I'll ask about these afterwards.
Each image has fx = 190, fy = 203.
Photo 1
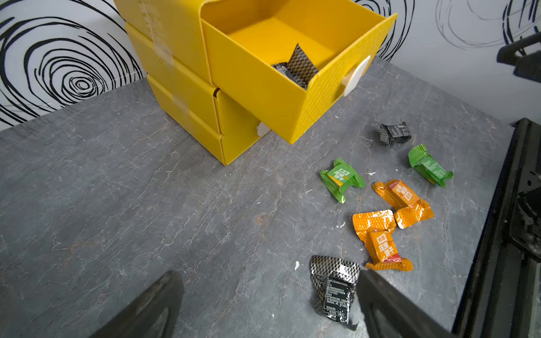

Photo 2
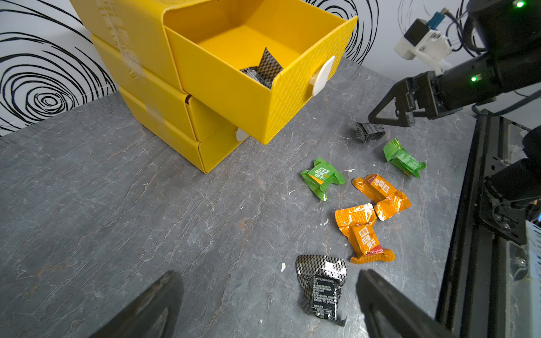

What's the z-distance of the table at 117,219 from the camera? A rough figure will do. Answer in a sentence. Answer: The range from the camera to the table at 117,219 is 11in.
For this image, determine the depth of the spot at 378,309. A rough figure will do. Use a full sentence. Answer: The distance between the camera and the spot at 378,309 comes out to 3in.
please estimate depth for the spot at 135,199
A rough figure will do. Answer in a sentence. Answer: The distance between the lens and the spot at 135,199 is 12in.
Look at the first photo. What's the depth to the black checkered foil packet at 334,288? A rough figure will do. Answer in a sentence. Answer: The range from the camera to the black checkered foil packet at 334,288 is 10in.
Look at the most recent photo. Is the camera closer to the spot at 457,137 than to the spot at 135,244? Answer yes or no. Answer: No
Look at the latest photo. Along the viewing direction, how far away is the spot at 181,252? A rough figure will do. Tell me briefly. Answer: The spot at 181,252 appears at a camera distance of 10in.
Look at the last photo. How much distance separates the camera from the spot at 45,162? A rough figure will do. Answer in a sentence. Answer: The z-distance from the camera to the spot at 45,162 is 13in.
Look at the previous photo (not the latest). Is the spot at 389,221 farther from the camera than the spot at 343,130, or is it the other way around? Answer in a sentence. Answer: Of the spot at 389,221 and the spot at 343,130, the more remote from the camera is the spot at 343,130.
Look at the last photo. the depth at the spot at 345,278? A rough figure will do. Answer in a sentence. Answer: Along the camera's viewing axis, the spot at 345,278 is 10in out.
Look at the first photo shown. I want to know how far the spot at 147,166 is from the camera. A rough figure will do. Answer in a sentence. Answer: Looking through the camera, the spot at 147,166 is about 13in away.
